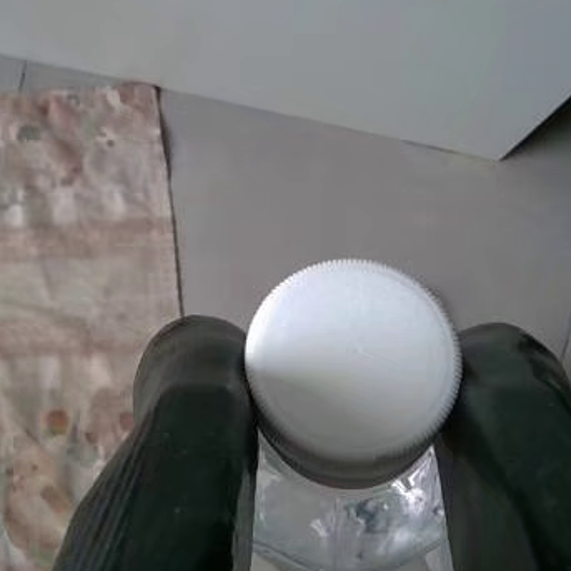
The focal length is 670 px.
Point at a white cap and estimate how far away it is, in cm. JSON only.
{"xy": [350, 350], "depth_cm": 7.9}
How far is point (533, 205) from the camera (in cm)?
63.3
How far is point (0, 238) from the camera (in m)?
0.675
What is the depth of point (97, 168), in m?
0.664
